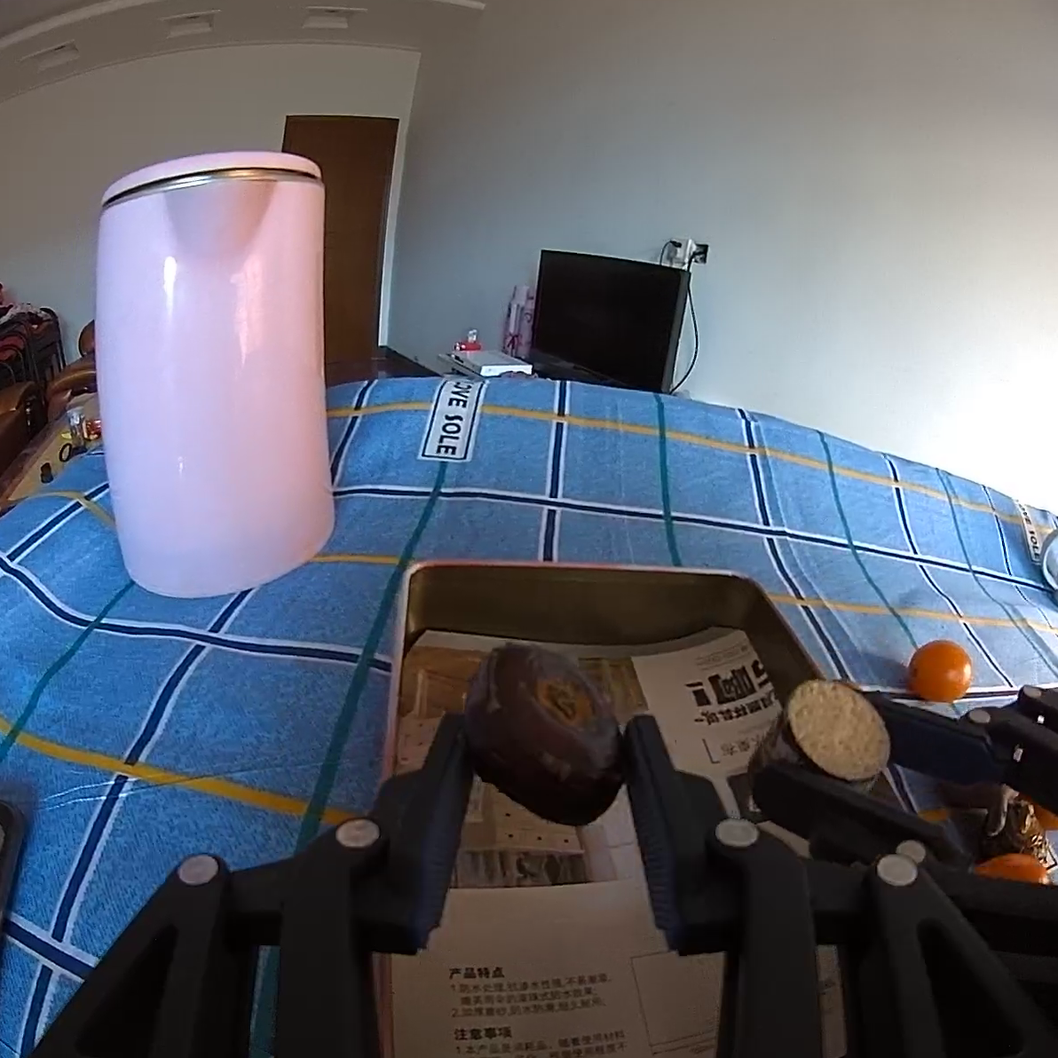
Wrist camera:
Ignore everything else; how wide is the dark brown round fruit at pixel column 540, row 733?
37 millimeters
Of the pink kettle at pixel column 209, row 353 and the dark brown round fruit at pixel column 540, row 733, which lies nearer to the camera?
the dark brown round fruit
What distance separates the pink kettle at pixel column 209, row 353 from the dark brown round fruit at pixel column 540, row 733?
215 millimeters
